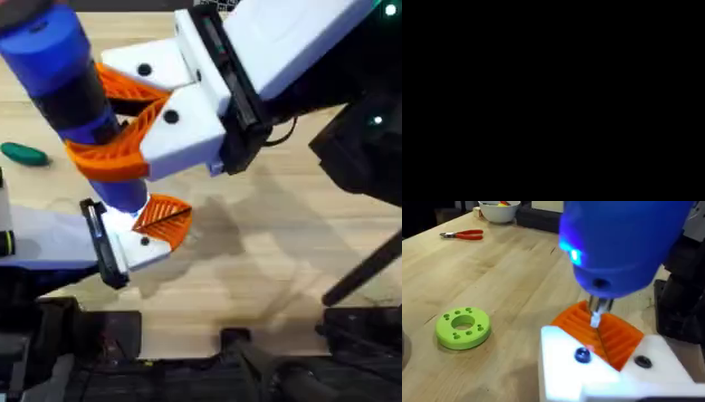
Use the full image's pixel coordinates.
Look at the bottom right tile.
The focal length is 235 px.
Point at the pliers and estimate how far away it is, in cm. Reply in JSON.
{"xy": [462, 235], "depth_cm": 73.3}
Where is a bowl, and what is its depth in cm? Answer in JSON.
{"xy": [500, 208], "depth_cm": 80.8}
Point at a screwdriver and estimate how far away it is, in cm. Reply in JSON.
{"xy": [622, 238], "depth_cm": 7.6}
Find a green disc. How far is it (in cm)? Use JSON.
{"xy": [462, 326], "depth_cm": 40.4}
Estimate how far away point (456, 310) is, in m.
0.411
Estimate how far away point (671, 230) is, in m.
0.075
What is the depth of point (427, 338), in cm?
38.2
